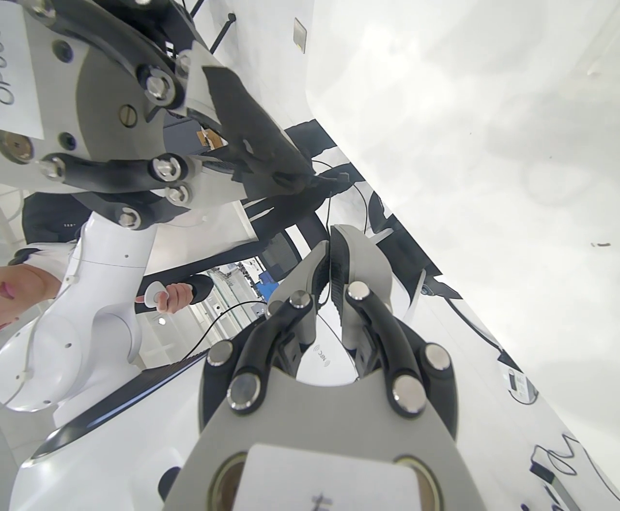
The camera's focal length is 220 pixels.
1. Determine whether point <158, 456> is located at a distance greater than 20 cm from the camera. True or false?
True
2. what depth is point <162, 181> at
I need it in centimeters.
8.3 cm
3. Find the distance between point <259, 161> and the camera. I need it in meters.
0.088 m
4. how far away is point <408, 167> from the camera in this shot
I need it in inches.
13.3 in
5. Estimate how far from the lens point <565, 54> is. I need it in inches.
6.6 in
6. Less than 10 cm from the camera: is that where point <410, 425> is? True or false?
True
